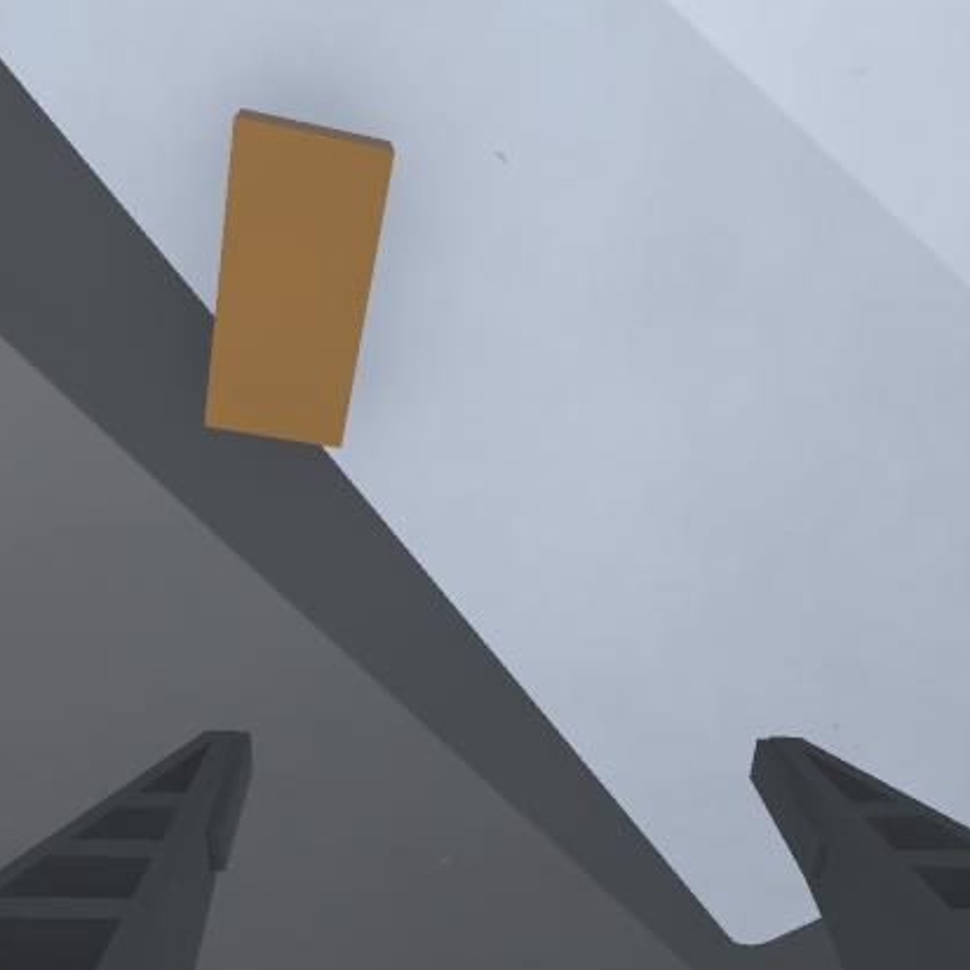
**For the fingers to point straight at the block at column 294, row 275, how much horizontal and vertical travel is needed? No need to be exact. Don't use digits.**
Four centimetres left and four centimetres up

**If the end effector wanted to touch point column 950, row 193, how should it shift along each of its own axes? No need to be exact. Don't use digits.**
Eleven centimetres right, six centimetres up and fourteen centimetres forward

**Should the TCP slide left or right to align with point column 503, row 278?**
Right

**In the direction the gripper is pointing, how far off is the block at column 294, row 275? No need to be exact. Don't use digits.**
Eleven centimetres

**Robot, how far forward along the approach axis is point column 503, row 278 from your fingertips? No need to be exact. Don't use digits.**
Fourteen centimetres

